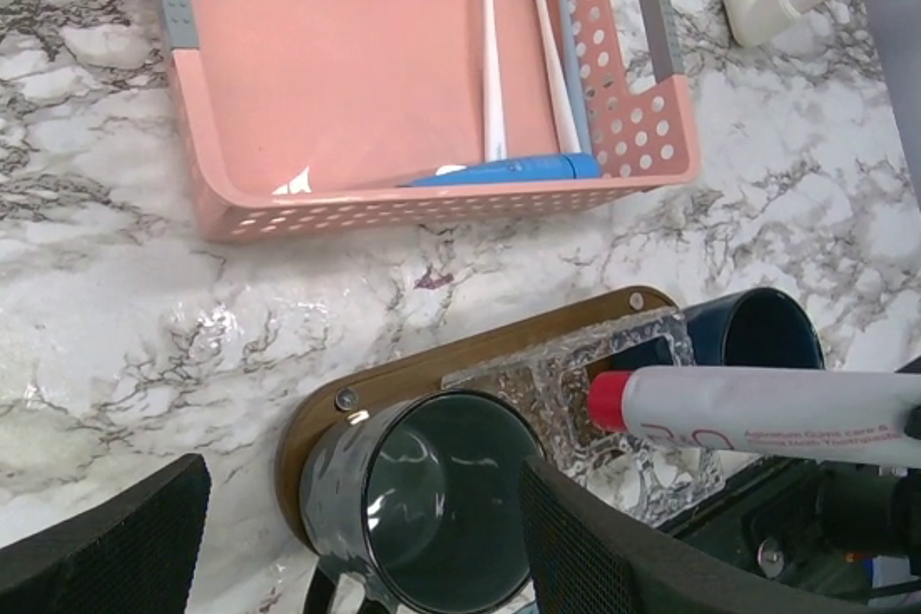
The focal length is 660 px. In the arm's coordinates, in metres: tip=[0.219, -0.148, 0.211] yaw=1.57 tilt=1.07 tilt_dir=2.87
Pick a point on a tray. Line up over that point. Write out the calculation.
Tray: pixel (407, 378)
Spot straight below the gripper: (202, 475)
Error right in the image ≈ 0.099 m
Error up in the image ≈ 0.051 m
Image right, in the arm's axes = (cos(yaw), sin(yaw)) = (cos(1.57), sin(1.57)) = (0.001, 1.000)
Image up, in the arm's axes = (-sin(yaw), cos(yaw)) = (-1.000, 0.001)
Move = error right × image right + error up × image up = 0.099 × (0.001, 1.000) + 0.051 × (-1.000, 0.001) = (-0.051, 0.099) m
Goal = tip + move = (0.219, -0.148) + (-0.051, 0.099) = (0.168, -0.049) m
Distance to move = √((-0.051)² + 0.099²) = 0.111 m
Lined up before moving (within 0.02 m)? 0.111 ≥ 0.02, so no
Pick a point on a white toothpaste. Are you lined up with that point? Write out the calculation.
White toothpaste: pixel (848, 417)
Spot straight below the gripper: (202, 475)
Error right in the image ≈ 0.161 m
Error up in the image ≈ 0.017 m
Image right, in the arm's axes = (cos(yaw), sin(yaw)) = (cos(1.57), sin(1.57)) = (0.001, 1.000)
Image up, in the arm's axes = (-sin(yaw), cos(yaw)) = (-1.000, 0.001)
Move = error right × image right + error up × image up = 0.161 × (0.001, 1.000) + 0.017 × (-1.000, 0.001) = (-0.017, 0.161) m
Goal = tip + move = (0.219, -0.148) + (-0.017, 0.161) = (0.202, 0.013) m
Distance to move = √((-0.017)² + 0.161²) = 0.162 m
Lined up (within 0.02 m)? 0.162 ≥ 0.02, so no
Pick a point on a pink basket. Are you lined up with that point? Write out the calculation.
Pink basket: pixel (336, 87)
Spot straight below the gripper: (202, 475)
Error right in the image ≈ 0.065 m
Error up in the image ≈ 0.219 m
Image right, in the arm's axes = (cos(yaw), sin(yaw)) = (cos(1.57), sin(1.57)) = (0.001, 1.000)
Image up, in the arm's axes = (-sin(yaw), cos(yaw)) = (-1.000, 0.001)
Move = error right × image right + error up × image up = 0.065 × (0.001, 1.000) + 0.219 × (-1.000, 0.001) = (-0.219, 0.065) m
Goal = tip + move = (0.219, -0.148) + (-0.219, 0.065) = (0.000, -0.083) m
Distance to move = √((-0.219)² + 0.065²) = 0.228 m
Lined up (within 0.02 m)? 0.228 ≥ 0.02, so no
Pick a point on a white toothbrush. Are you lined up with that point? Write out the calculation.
White toothbrush: pixel (559, 94)
Spot straight below the gripper: (202, 475)
Error right in the image ≈ 0.219 m
Error up in the image ≈ 0.251 m
Image right, in the arm's axes = (cos(yaw), sin(yaw)) = (cos(1.57), sin(1.57)) = (0.001, 1.000)
Image up, in the arm's axes = (-sin(yaw), cos(yaw)) = (-1.000, 0.001)
Move = error right × image right + error up × image up = 0.219 × (0.001, 1.000) + 0.251 × (-1.000, 0.001) = (-0.251, 0.219) m
Goal = tip + move = (0.219, -0.148) + (-0.251, 0.219) = (-0.032, 0.071) m
Distance to move = √((-0.251)² + 0.219²) = 0.333 m
Lined up (within 0.02 m)? 0.333 ≥ 0.02, so no
